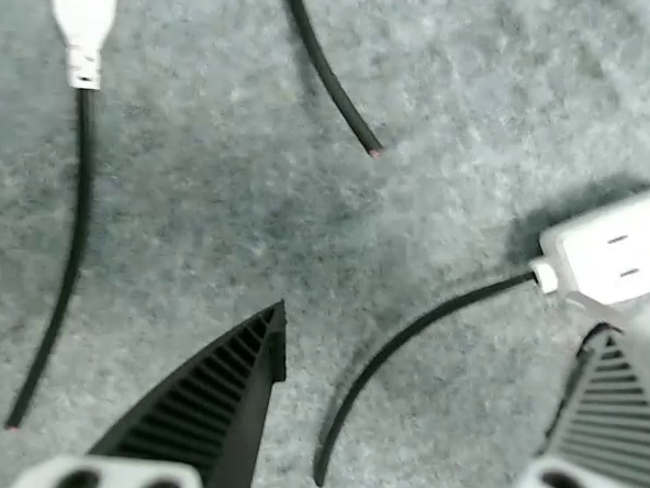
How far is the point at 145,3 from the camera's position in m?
0.183

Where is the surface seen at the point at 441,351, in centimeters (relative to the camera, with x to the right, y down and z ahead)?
(4.5, 4.1, 19.2)

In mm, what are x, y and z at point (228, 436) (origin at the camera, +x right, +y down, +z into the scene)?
(-17, 34, 88)

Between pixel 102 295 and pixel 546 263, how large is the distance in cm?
16.7

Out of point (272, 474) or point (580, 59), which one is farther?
point (272, 474)

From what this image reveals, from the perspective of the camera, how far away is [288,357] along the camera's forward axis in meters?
0.195

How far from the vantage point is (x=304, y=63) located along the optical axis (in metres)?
0.182

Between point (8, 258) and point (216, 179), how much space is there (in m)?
0.092

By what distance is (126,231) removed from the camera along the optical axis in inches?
7.56

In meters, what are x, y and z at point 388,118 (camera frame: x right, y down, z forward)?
(0.023, -0.046, 0.181)

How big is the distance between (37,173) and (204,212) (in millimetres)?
68

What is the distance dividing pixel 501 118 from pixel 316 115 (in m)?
0.066

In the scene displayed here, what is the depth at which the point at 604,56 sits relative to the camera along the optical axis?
17.3cm

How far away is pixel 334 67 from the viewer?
0.181 metres

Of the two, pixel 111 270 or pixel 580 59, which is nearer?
pixel 580 59

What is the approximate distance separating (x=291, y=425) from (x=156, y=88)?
0.141 meters

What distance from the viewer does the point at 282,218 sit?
187mm

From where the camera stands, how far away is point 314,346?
0.635ft

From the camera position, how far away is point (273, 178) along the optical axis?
186 millimetres
